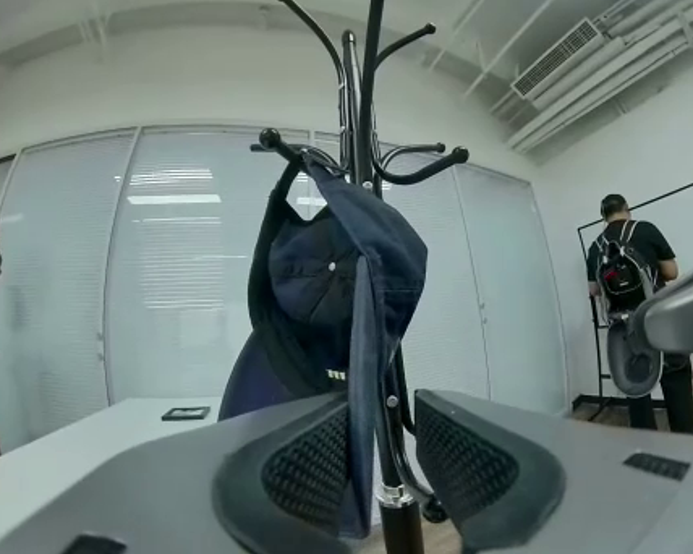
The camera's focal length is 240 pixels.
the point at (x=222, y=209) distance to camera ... 116.4 cm
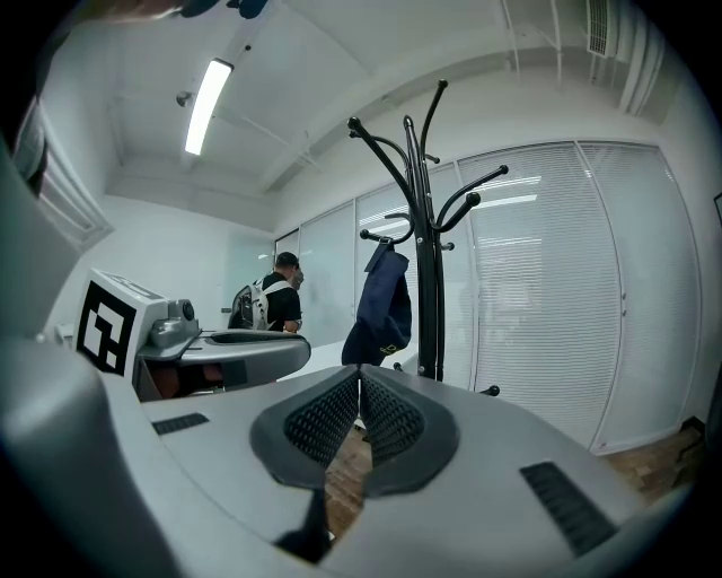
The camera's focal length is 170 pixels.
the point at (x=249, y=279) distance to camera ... 227.2 cm
